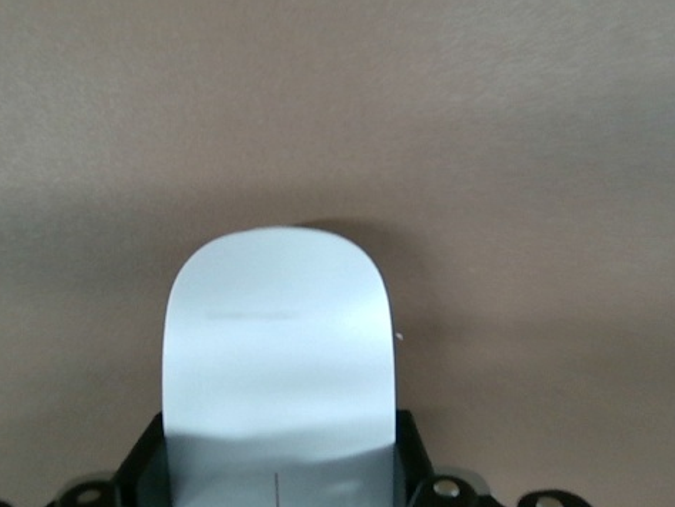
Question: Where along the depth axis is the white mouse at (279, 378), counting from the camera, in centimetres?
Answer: 13.3 cm

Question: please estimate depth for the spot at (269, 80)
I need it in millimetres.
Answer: 150 mm

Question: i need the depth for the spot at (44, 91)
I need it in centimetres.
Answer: 15.2 cm

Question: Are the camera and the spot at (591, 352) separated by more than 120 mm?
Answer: yes

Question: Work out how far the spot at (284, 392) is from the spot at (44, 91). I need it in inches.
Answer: 4.2 in

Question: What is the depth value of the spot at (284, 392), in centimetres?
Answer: 13.3 cm

